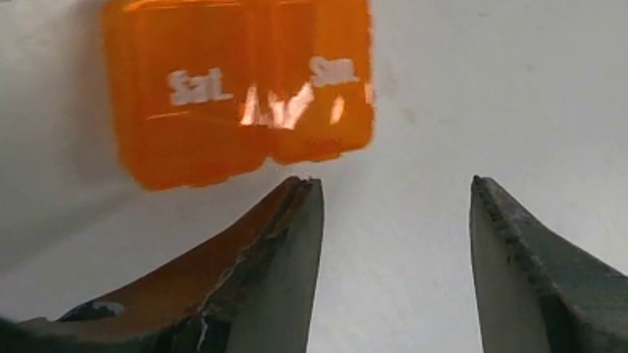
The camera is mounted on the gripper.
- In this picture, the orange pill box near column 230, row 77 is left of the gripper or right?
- left
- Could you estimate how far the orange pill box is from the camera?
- 132 mm
